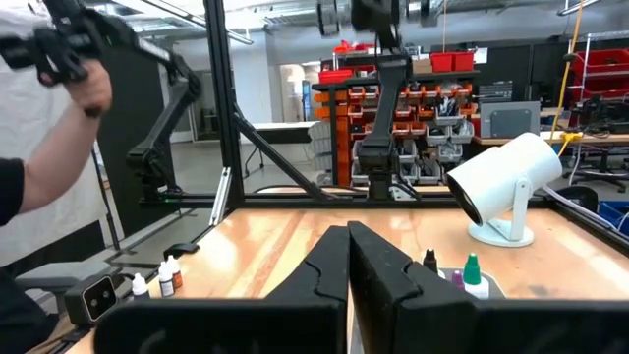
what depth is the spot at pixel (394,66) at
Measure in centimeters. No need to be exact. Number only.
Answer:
82
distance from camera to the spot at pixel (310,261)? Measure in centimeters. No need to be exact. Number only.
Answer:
7
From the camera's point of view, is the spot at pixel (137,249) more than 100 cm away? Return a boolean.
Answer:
true
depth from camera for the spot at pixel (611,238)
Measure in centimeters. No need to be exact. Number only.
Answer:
51
